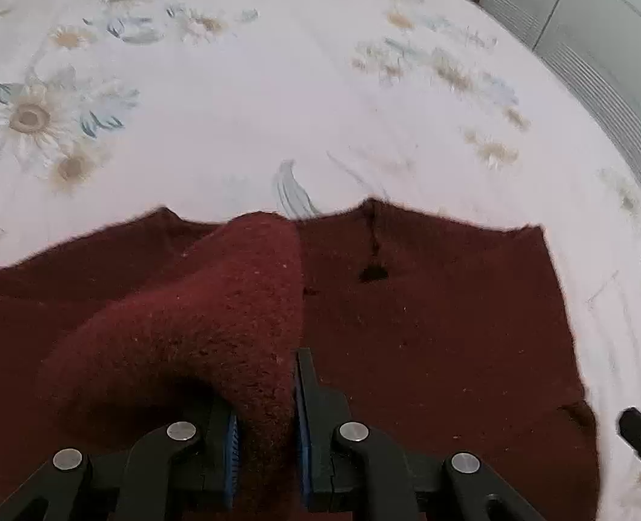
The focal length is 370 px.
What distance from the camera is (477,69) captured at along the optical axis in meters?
0.539

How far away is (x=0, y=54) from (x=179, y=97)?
35.2cm

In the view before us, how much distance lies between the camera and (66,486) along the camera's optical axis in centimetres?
4.7

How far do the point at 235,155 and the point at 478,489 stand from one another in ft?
0.997

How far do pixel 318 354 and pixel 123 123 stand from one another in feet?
0.897

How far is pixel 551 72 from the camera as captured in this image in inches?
27.54

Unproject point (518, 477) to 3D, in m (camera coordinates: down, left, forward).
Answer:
(0.160, -0.158, 0.221)

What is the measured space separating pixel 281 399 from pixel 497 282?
0.269 meters

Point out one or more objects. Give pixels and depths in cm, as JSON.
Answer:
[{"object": "dark red knitted sweater", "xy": [431, 338], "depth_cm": 25.9}]

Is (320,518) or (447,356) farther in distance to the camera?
(447,356)

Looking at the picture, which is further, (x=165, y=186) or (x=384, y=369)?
(x=165, y=186)

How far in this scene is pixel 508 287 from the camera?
0.972ft

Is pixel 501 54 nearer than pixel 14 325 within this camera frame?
No

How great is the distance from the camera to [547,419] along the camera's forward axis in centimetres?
24.8

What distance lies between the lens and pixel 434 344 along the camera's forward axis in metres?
0.258

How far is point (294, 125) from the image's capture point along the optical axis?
34.7cm

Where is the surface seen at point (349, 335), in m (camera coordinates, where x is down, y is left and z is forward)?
(0.050, -0.020, 0.247)

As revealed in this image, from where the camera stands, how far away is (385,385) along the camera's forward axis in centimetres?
23.6
